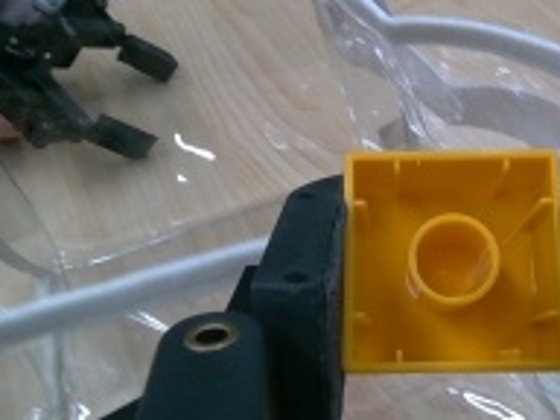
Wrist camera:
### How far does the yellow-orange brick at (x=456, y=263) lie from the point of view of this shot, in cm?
10.1 cm.

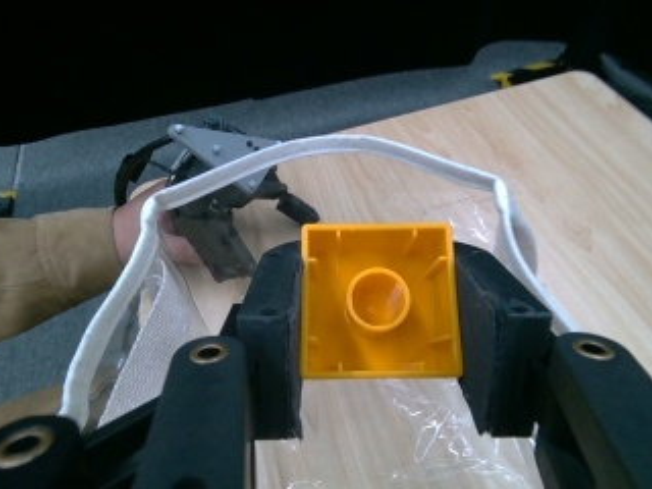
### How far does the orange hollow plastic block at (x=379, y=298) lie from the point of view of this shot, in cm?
10.4 cm.

